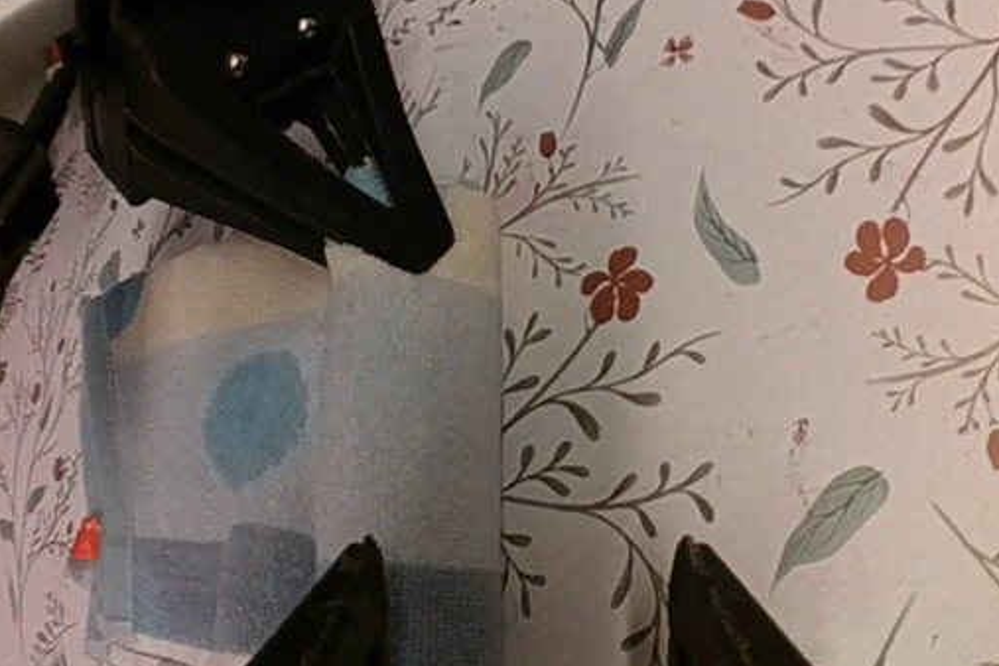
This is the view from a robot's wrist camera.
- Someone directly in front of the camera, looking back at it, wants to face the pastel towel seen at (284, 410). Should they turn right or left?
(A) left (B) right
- B
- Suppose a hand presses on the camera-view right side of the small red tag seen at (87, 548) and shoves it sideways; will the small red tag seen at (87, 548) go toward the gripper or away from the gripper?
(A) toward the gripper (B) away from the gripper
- B
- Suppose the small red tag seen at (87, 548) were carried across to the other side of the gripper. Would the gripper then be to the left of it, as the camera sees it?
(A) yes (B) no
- A
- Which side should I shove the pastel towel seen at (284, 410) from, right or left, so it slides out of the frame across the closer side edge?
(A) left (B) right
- B
